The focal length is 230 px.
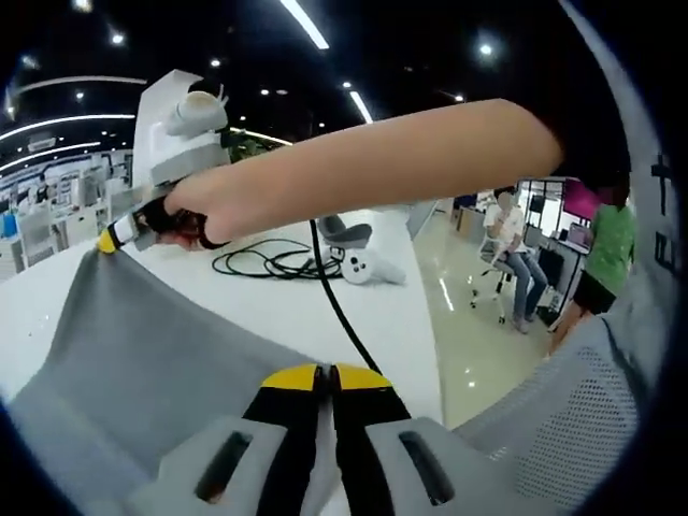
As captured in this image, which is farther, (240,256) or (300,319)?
(240,256)

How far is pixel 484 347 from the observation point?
4.772 feet

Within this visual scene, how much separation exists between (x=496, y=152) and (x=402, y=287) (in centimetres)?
38.2

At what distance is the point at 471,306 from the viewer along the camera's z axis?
203.2 centimetres

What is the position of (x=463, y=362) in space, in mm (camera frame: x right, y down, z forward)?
(924, 732, 1337)

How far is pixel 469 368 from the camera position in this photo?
128.2 cm

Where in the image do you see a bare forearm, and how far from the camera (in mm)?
(377, 160), 117 mm

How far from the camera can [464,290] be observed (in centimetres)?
235.9

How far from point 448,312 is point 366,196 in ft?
7.145

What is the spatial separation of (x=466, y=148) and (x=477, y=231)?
539.0cm

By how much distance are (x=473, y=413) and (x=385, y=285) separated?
1201 mm

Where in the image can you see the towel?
(140,344)

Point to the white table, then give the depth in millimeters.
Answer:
(388,312), 371 millimeters

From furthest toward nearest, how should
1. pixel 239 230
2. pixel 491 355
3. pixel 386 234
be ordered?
pixel 491 355
pixel 386 234
pixel 239 230

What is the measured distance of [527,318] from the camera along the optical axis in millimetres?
1616

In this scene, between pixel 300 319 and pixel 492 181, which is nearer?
pixel 492 181

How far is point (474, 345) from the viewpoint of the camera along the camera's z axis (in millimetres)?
1491

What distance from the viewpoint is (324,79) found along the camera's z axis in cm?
301.8

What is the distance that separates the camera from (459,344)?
1522 millimetres

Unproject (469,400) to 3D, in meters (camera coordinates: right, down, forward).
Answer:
(0.822, 0.857, 1.030)
